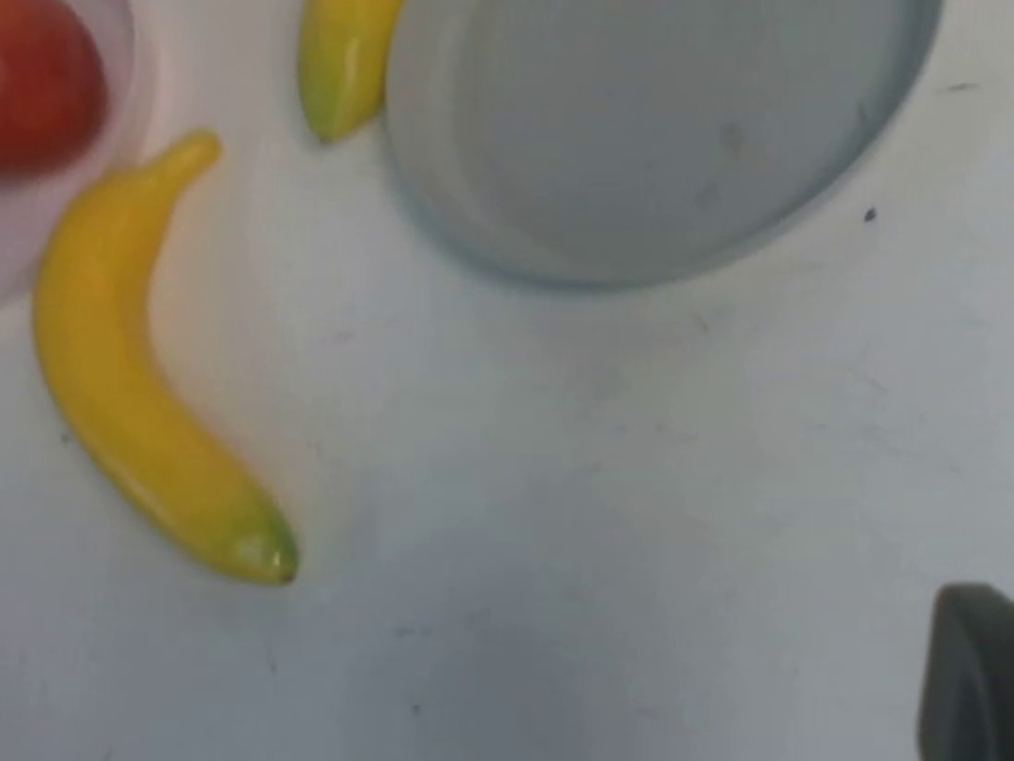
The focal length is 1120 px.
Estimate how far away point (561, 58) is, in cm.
40.1
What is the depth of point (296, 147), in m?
0.436
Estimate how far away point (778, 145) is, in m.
0.361
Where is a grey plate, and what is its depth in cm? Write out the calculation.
Location: (648, 124)
Endpoints: (387, 142), (870, 142)
Apparent size = 870 - 387 = 483 px
True size: about 17.2 cm
Depth = focal length * true size / apparent size = 1120 * 17.2 / 483 = 39.9 cm
